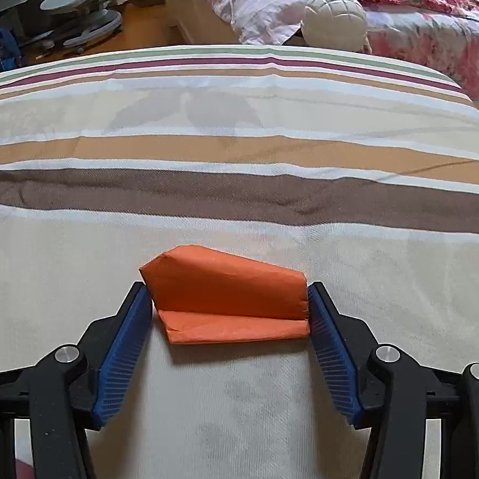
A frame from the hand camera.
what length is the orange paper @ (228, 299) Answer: 0.055 meters
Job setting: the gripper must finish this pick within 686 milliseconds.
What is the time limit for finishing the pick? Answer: 686 milliseconds.
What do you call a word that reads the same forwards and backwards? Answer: It is called a palindrome.
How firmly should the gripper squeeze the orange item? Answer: Gently, to avoid crushing it.
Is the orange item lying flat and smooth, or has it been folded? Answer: It has been folded and has visible creases.
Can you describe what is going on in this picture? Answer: A gripper with two black fingers and blue pads is positioned around an orange piece of paper. Beneath it is a light surface covered in striped fabric. In the background there are a pale ball and some floral bedding.
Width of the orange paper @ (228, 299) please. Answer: 0.032 meters
